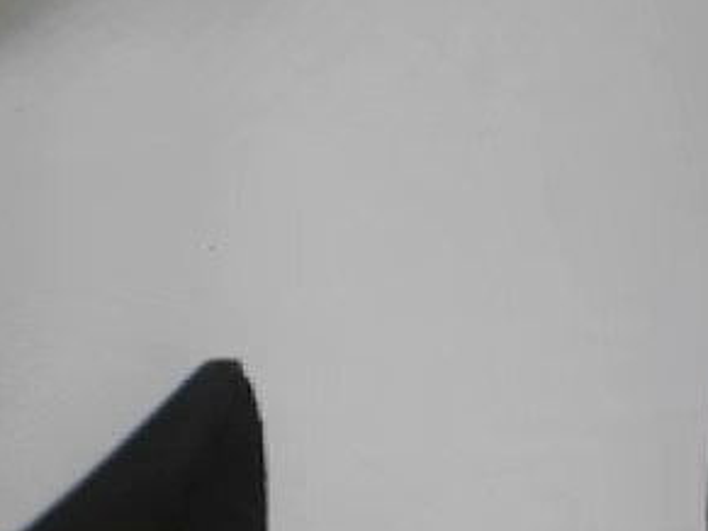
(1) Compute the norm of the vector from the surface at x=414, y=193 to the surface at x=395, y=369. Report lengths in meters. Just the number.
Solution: 0.066
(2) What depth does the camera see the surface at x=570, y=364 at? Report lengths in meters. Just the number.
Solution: 0.349
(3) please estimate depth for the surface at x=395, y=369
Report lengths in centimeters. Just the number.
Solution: 35.4
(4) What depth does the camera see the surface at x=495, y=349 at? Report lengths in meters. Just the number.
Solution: 0.355
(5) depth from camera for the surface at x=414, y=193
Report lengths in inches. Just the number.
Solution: 15.4
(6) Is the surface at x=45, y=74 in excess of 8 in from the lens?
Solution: Yep.
